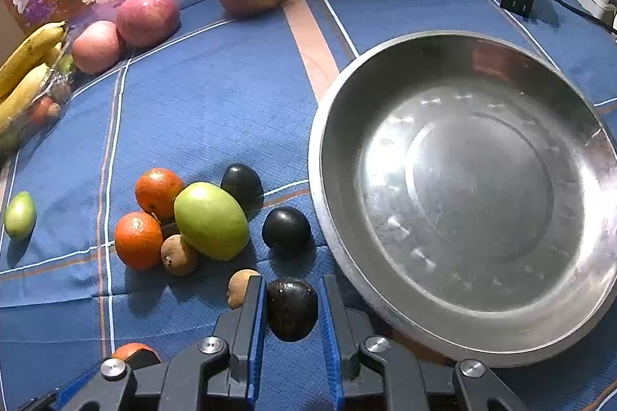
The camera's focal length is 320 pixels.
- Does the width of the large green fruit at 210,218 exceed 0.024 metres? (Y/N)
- Y
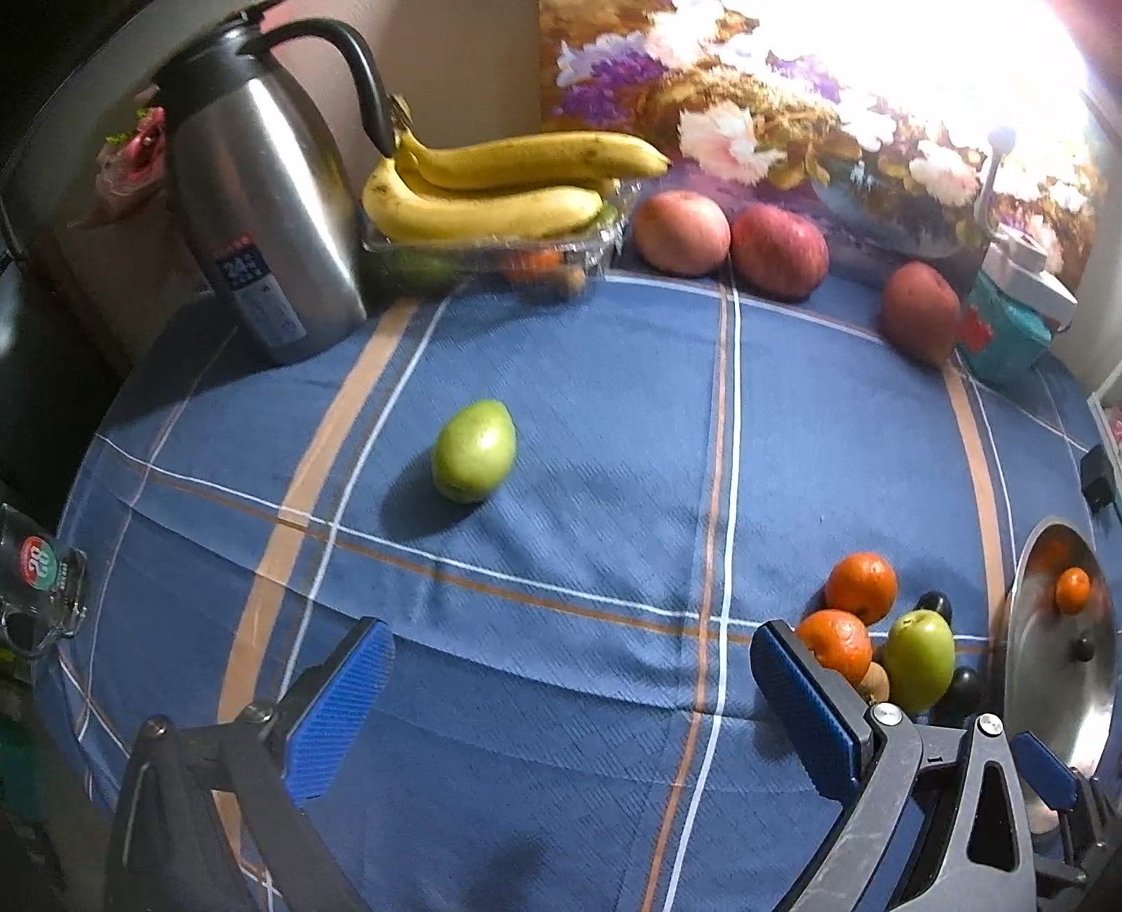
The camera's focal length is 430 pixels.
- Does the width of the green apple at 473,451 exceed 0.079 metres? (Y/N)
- N
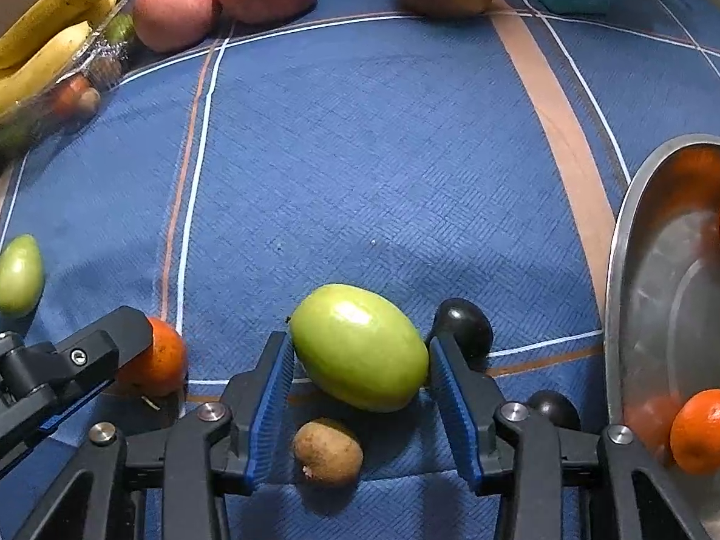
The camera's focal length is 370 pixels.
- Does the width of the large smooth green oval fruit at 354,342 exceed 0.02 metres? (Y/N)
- Y
